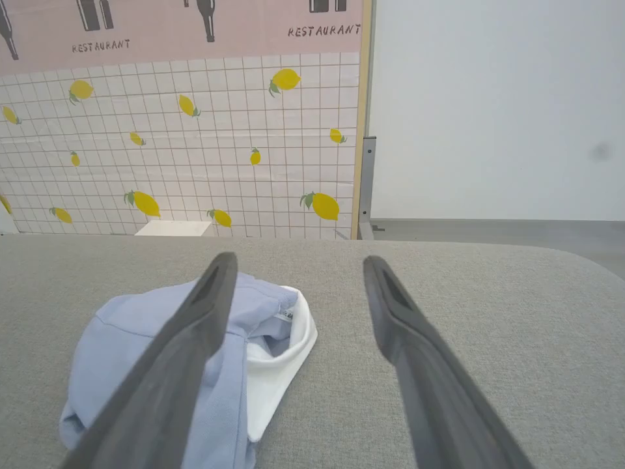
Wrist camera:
The range from the camera to the surface at [481, 233] is 1173 mm.
Along the camera's viewing axis, the surface at [56, 316] is 325 mm out.
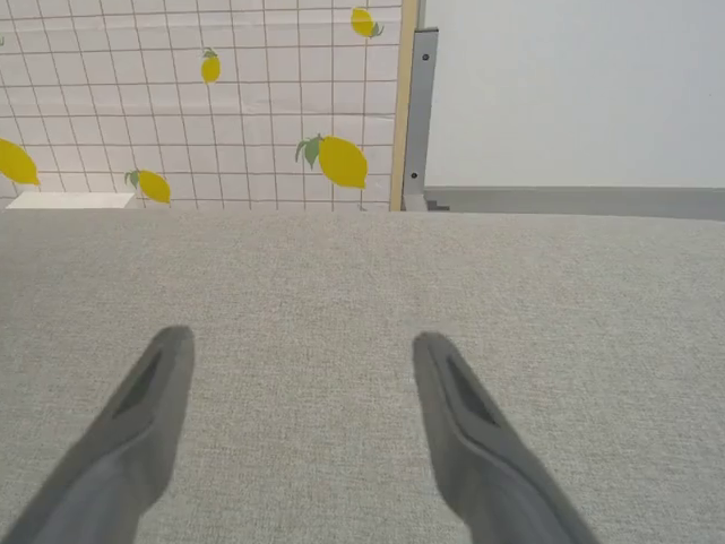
The range from the camera to the lemon-tiled wall at [69, 59] is 832 mm.
Along the camera's viewing axis, the surface at [48, 51] is 825 mm out.
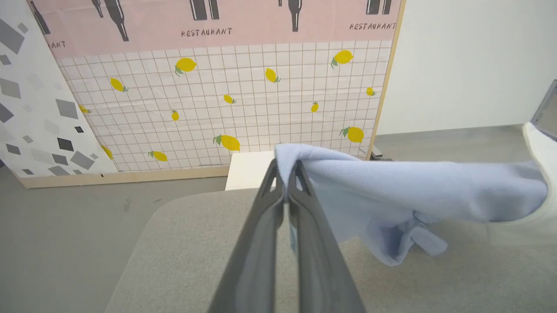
The range from the camera to the lemon panel at [261, 108] is 896 mm.
Along the camera's viewing axis, the surface at [475, 249] is 357 mm out.
